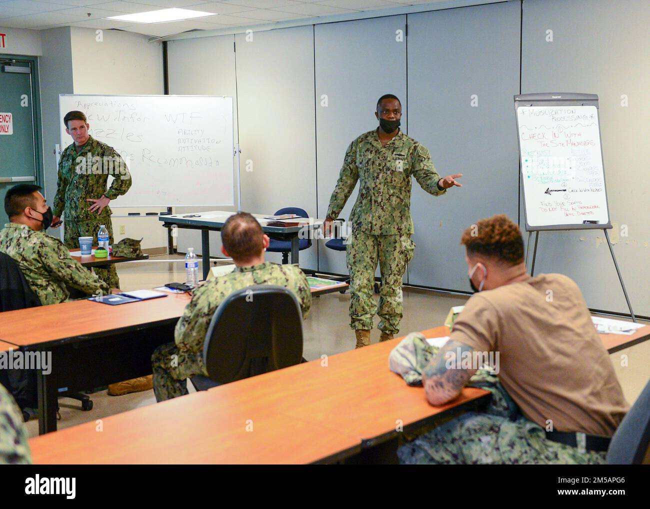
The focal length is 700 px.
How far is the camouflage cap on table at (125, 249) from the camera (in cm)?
464.8
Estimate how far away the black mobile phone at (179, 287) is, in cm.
375.8
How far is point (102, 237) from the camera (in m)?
4.930
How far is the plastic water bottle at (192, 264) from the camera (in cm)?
386.3
